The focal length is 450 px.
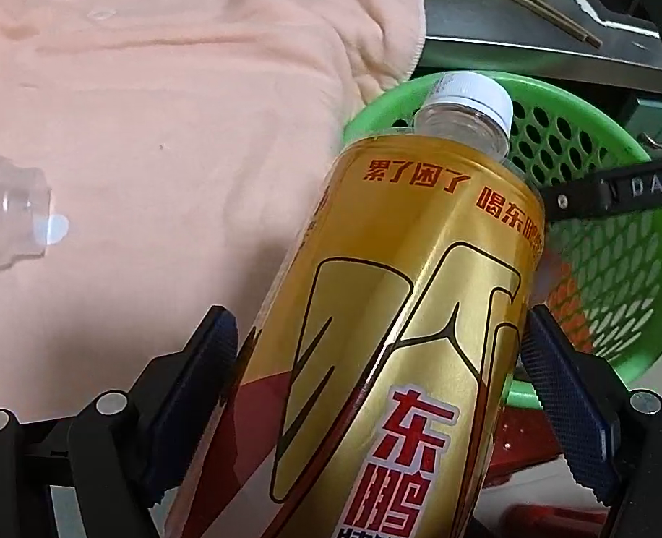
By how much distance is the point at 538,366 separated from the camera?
0.102 meters

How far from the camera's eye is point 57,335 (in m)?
0.186

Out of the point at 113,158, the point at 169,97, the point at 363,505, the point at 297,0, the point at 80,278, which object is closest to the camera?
the point at 363,505

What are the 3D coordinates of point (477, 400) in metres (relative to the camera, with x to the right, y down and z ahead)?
(0.030, 0.029, 0.088)

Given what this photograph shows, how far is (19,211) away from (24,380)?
3.97 inches

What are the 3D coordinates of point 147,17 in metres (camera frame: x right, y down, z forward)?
(-0.151, -0.188, 0.287)

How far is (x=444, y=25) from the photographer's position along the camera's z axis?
0.313m

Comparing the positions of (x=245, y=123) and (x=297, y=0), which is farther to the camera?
(x=297, y=0)

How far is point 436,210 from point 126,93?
244 millimetres

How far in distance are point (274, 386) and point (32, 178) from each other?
0.230m

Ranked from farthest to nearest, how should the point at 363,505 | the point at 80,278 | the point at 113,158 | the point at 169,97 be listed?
the point at 169,97 → the point at 113,158 → the point at 80,278 → the point at 363,505

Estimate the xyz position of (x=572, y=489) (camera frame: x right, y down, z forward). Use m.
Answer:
(0.517, 0.527, 0.812)

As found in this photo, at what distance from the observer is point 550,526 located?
65.0 cm

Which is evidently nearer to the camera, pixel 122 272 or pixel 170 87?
pixel 122 272

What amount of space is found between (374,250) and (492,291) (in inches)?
1.11

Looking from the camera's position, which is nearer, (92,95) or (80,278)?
(80,278)

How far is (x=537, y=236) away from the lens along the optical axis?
10.7cm

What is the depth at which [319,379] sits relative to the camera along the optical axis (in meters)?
0.085

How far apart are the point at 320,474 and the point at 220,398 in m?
0.031

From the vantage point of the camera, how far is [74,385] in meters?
0.176

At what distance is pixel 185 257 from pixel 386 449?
155mm

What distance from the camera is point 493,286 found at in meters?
0.094

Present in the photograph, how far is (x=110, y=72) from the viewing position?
26.0cm
